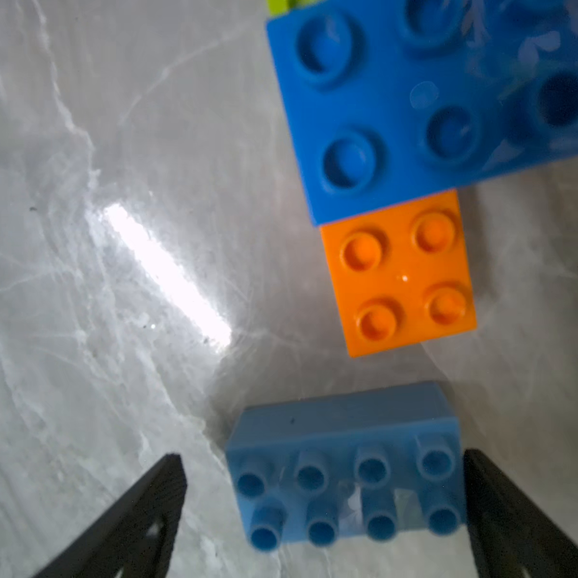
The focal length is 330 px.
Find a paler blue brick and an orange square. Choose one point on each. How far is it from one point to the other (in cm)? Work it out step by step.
Paler blue brick: pixel (347, 481), depth ≈ 8.7 cm
Orange square: pixel (399, 274), depth ≈ 7.9 cm
Offset across the image ≈ 5.3 cm
Depth offset = 8.7 − 7.9 = 0.8 cm
Distance = √(offset across the image² + depth offset²) = √(5.3² + 0.8²) = 5.4 cm
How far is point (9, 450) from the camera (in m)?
0.118
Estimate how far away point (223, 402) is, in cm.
10.9
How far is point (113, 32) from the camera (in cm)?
8.8
